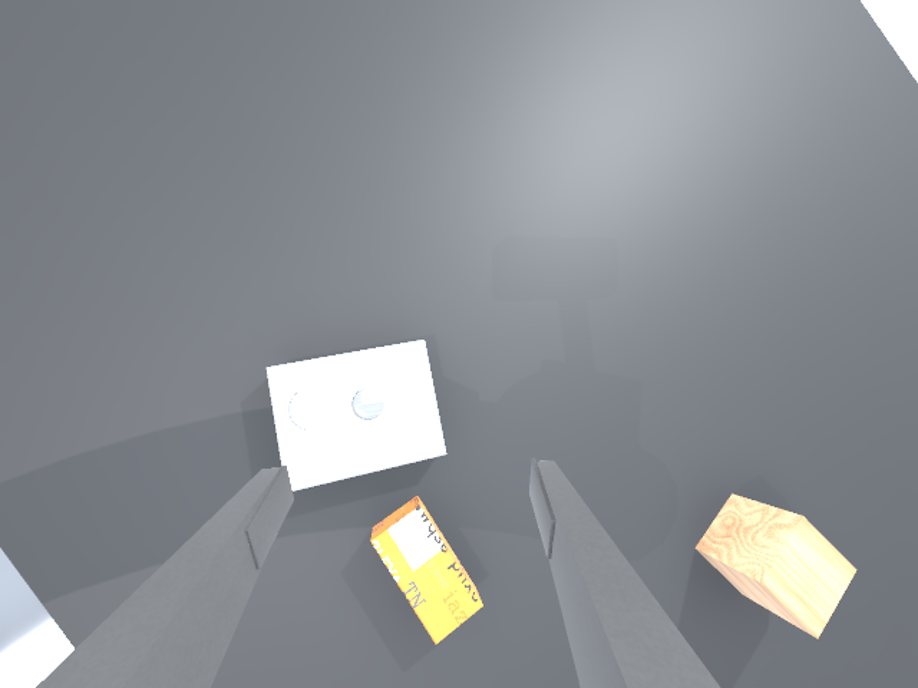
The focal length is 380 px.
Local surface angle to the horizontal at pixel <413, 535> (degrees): 0
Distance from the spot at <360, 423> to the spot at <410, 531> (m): 0.055
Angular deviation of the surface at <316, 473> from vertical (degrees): 90
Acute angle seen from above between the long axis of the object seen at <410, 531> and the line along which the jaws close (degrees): 58
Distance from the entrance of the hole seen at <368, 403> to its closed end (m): 0.010
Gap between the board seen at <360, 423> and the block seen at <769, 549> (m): 0.159
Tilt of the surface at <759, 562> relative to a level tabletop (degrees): 90
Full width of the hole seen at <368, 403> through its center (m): 0.015
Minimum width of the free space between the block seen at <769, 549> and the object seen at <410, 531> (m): 0.130
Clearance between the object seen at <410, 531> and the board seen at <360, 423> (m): 0.020
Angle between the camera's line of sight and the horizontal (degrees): 78
